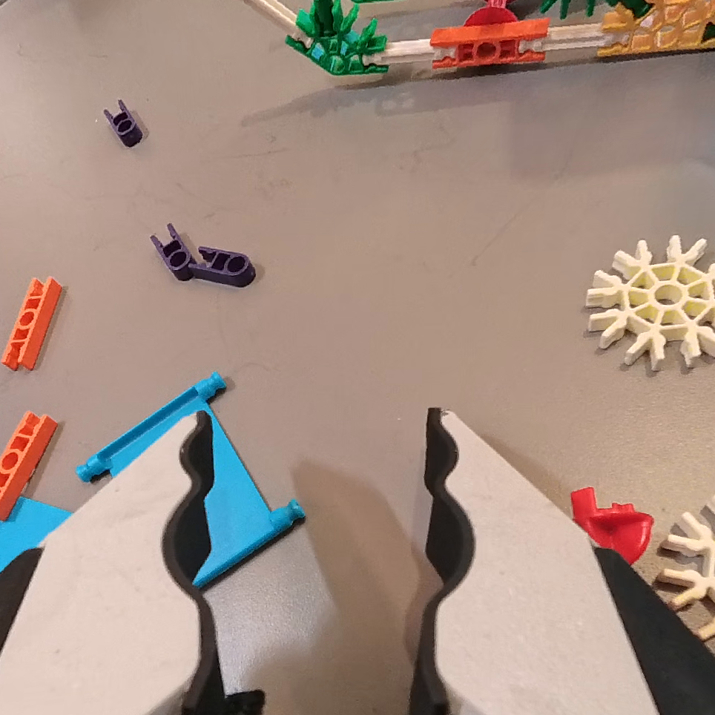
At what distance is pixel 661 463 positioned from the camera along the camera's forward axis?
0.147m

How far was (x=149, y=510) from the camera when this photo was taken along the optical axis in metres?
0.094

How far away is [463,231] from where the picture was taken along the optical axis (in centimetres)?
20.2

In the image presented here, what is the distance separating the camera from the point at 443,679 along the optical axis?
66mm

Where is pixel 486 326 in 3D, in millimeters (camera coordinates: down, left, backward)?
(-6, -37, -181)

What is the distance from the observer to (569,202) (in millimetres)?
197

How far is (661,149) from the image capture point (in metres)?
0.199

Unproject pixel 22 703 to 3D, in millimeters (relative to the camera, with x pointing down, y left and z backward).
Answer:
(39, 38, -59)

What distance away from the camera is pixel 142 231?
0.242m

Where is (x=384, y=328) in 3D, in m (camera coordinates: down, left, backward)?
(-0.006, -0.007, -0.190)

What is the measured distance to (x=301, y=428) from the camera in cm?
17.7

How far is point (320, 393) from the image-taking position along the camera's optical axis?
7.17 inches
